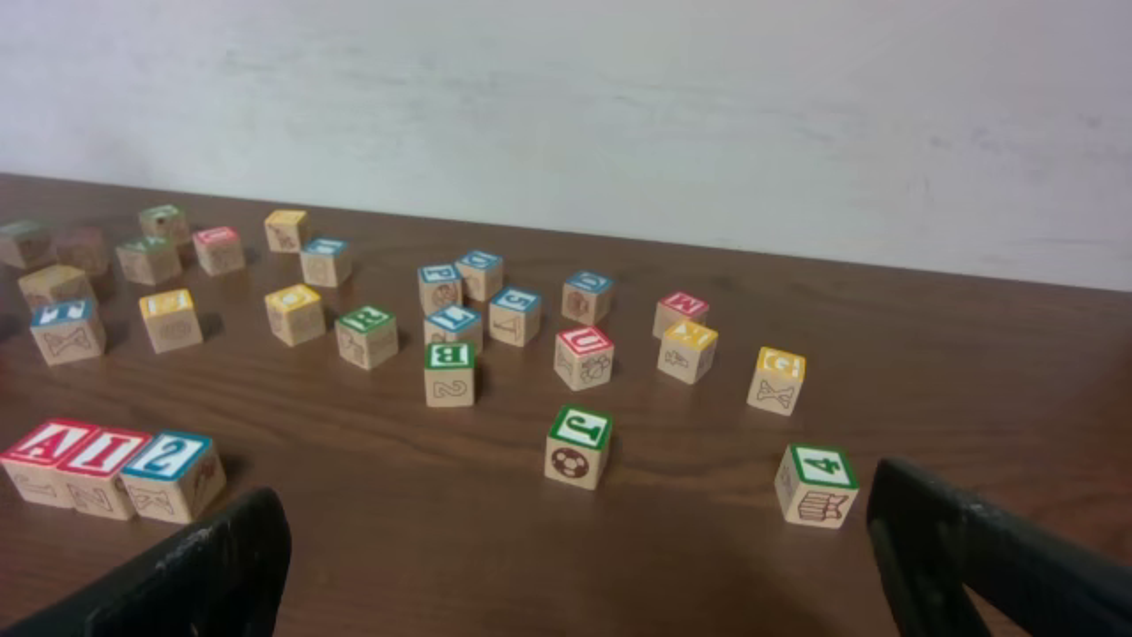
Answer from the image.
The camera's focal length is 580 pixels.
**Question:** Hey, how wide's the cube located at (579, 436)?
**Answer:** 3.3 centimetres

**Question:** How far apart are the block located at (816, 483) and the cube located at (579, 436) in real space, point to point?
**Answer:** 12.4 centimetres

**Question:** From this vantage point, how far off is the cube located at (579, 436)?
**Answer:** 31.3 centimetres

